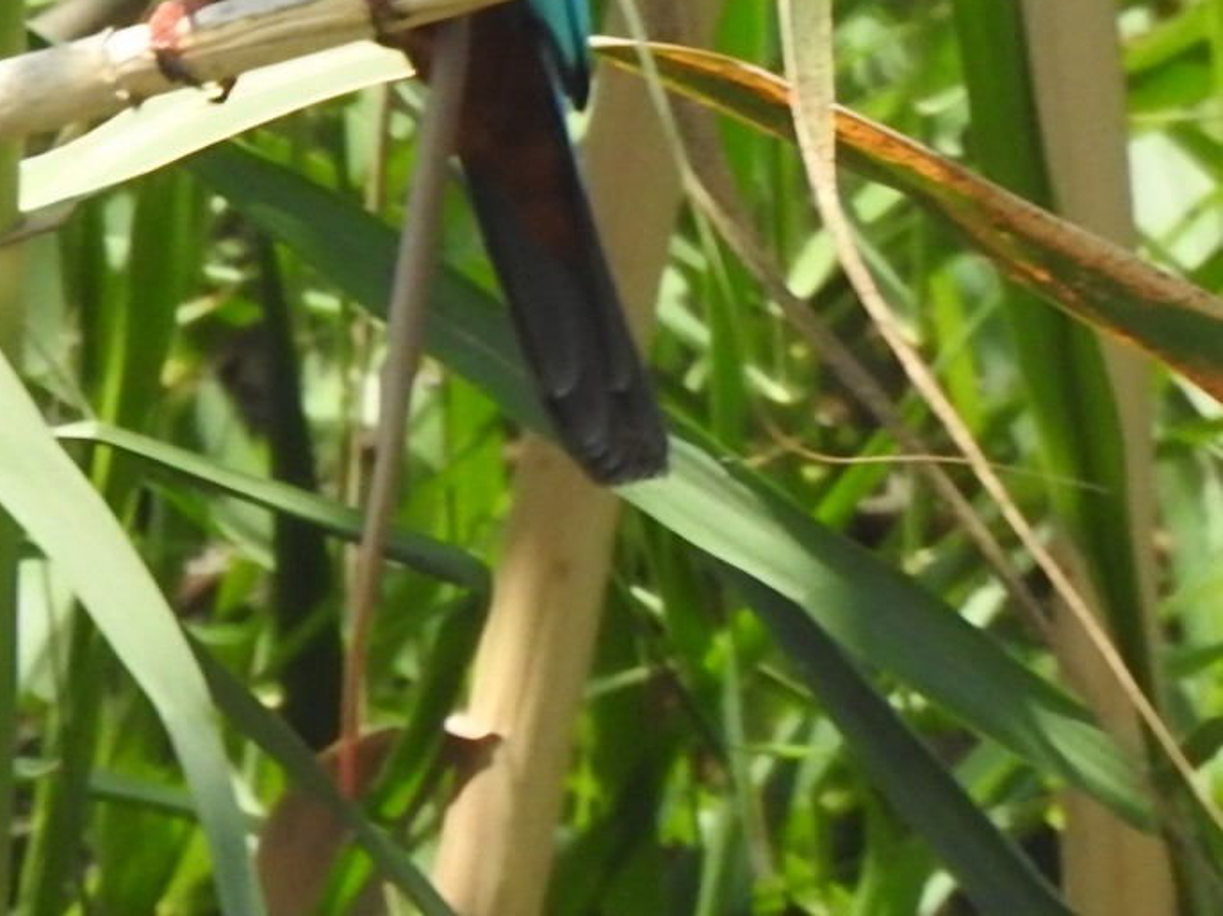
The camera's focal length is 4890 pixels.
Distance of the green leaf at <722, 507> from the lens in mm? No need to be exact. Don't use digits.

Eight hundred sixty millimetres

